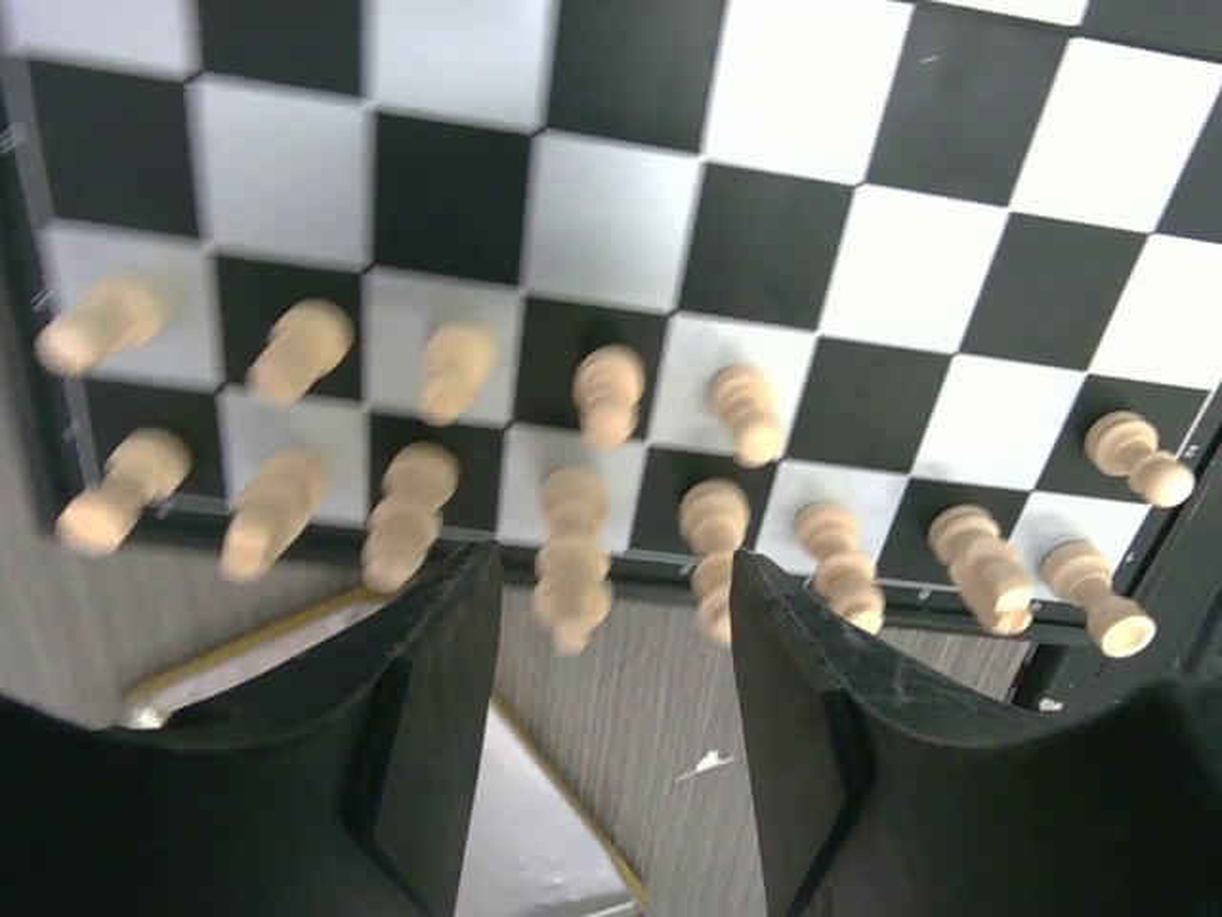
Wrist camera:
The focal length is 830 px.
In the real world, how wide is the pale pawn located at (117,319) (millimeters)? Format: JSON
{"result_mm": 14}

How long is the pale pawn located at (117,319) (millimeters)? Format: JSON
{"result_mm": 29}

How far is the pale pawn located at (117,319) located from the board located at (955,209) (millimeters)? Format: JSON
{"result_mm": 188}

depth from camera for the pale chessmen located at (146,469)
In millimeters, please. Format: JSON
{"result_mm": 201}

